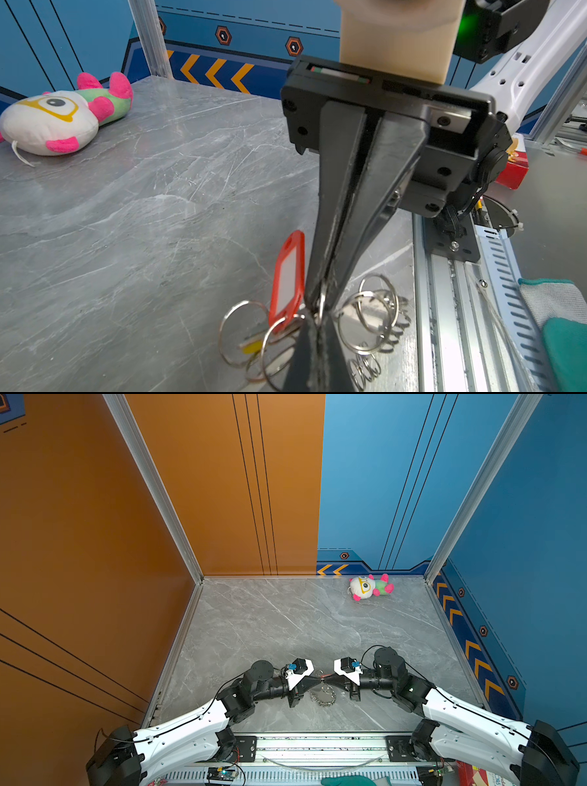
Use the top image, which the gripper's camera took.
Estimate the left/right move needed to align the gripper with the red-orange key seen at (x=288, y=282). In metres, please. For the red-orange key seen at (x=288, y=282): 0.011 metres left.
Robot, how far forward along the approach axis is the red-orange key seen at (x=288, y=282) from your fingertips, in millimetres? About 18 millimetres along the axis.
